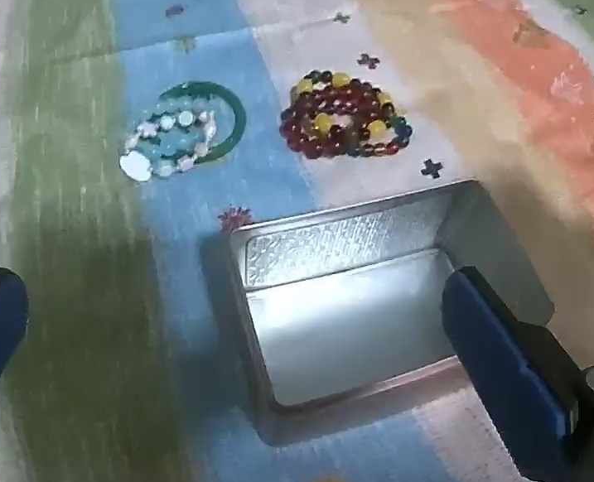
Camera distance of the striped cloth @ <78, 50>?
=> 38.0 centimetres
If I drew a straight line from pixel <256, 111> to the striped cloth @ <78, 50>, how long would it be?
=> 16.8 centimetres
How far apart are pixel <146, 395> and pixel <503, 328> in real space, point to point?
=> 20.2 centimetres
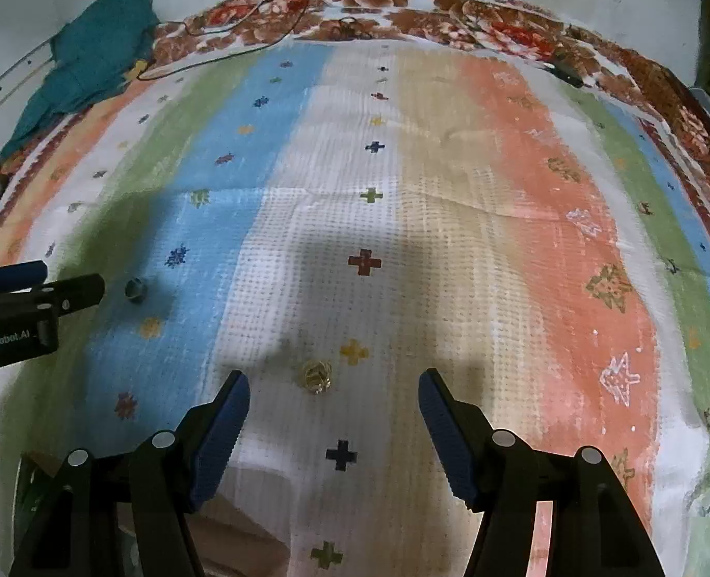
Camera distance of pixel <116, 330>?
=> 18.3 centimetres
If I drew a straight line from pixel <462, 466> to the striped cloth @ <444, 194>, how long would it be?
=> 20.0 centimetres
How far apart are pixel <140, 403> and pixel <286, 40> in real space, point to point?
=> 61.2 centimetres
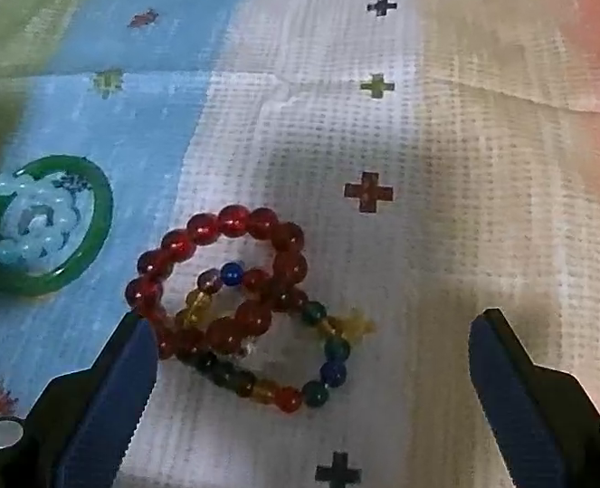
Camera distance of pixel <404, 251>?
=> 21.8 centimetres
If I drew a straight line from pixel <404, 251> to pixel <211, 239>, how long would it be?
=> 7.9 centimetres
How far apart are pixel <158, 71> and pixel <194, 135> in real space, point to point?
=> 5.3 centimetres
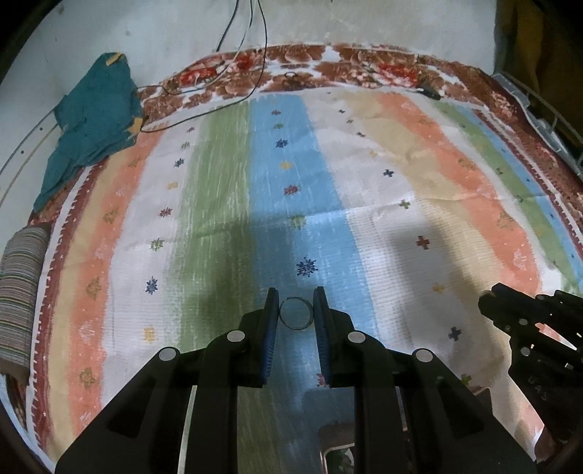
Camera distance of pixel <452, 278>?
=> 21.1 centimetres
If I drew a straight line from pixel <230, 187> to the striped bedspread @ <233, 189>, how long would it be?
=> 0.8 centimetres
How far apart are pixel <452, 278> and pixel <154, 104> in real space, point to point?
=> 84.8 centimetres
